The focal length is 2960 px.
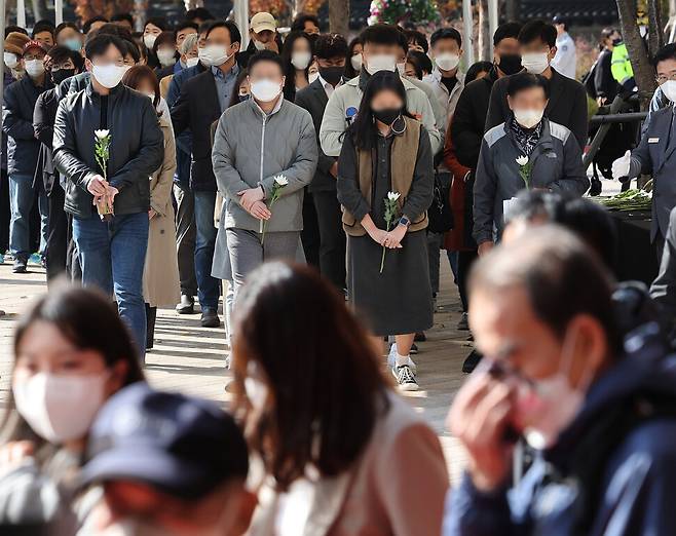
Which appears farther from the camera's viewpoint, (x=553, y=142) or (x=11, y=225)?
(x=11, y=225)

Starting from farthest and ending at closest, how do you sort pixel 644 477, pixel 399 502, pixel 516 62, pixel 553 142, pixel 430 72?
pixel 430 72, pixel 516 62, pixel 553 142, pixel 399 502, pixel 644 477

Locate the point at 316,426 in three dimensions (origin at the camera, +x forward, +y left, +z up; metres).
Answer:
(6.27, 0.04, -0.34)

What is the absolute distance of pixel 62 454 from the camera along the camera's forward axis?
6.43 meters

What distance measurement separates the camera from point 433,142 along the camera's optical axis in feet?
61.0

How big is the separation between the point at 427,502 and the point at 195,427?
5.56ft

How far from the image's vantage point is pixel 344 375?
6238mm

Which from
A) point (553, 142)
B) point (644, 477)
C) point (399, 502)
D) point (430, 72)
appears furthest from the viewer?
point (430, 72)

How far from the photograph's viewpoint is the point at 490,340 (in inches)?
187

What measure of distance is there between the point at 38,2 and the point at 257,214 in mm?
56904

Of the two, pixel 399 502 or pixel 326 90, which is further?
pixel 326 90

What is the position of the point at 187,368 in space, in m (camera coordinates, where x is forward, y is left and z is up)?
(18.97, 0.96, -0.64)

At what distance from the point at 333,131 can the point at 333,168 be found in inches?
34.2

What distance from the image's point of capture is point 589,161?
21.5 metres

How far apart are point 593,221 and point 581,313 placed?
2882 millimetres

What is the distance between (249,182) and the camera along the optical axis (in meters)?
17.8

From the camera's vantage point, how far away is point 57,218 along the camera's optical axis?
20.5 metres

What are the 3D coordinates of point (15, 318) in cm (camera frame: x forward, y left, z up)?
(2316, 252, -40)

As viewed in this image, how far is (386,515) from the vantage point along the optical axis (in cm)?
623

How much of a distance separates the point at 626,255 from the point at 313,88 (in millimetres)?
4194

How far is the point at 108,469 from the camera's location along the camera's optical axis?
4340 mm

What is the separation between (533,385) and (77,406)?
5.74ft

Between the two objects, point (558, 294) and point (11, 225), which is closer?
point (558, 294)
